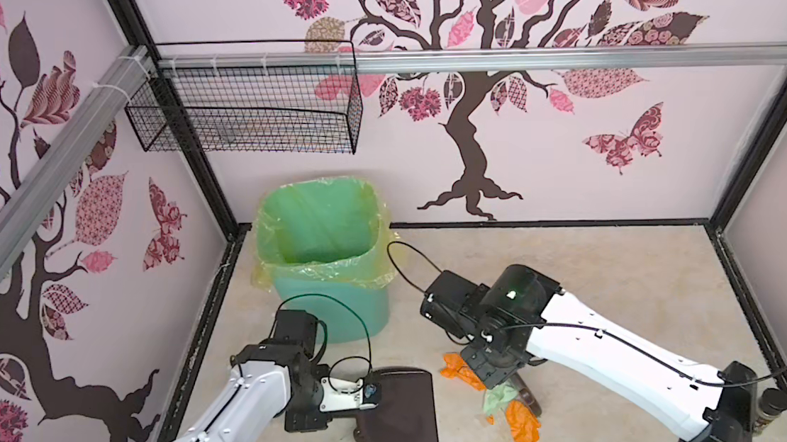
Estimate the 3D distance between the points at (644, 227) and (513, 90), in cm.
47.9
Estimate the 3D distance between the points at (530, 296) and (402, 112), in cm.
65.9
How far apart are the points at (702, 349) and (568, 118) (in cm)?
54.1
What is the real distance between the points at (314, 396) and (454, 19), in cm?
67.7
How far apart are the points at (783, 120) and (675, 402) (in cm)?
82.8
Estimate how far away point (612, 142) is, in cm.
112.7
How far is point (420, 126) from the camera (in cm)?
107.9
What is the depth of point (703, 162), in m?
1.182
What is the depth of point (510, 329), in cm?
52.4
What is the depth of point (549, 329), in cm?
50.6
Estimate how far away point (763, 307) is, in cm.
113.5
